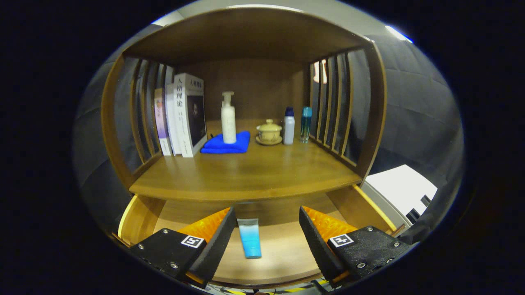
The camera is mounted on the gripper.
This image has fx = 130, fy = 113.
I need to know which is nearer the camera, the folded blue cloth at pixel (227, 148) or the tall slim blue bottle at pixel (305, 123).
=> the folded blue cloth
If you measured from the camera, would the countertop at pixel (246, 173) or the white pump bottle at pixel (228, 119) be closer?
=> the countertop
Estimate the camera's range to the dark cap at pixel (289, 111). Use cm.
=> 39.9 cm
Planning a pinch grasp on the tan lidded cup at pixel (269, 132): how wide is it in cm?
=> 7.8 cm
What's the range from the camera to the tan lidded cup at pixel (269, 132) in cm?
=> 40.2 cm
